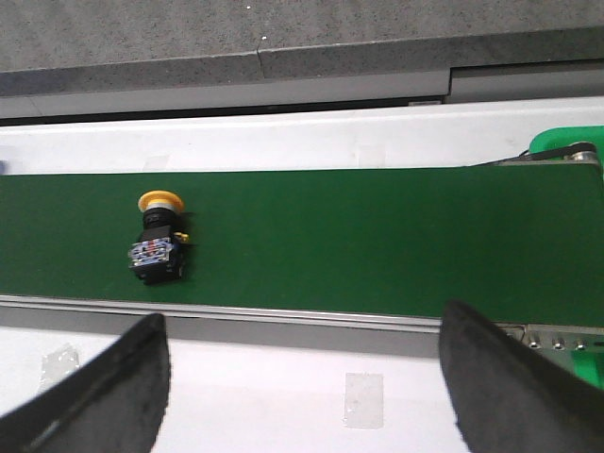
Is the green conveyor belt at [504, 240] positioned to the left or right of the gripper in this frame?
right
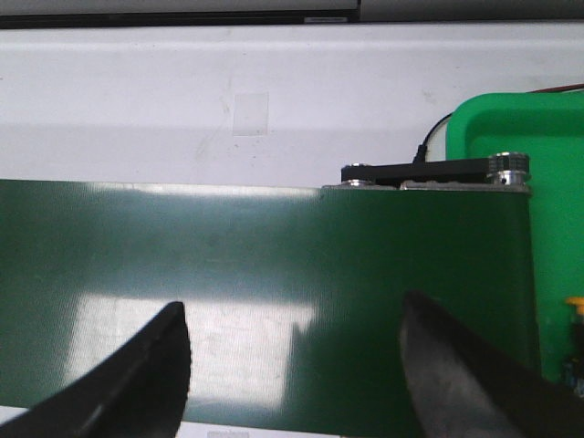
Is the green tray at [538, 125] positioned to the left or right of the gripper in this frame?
right
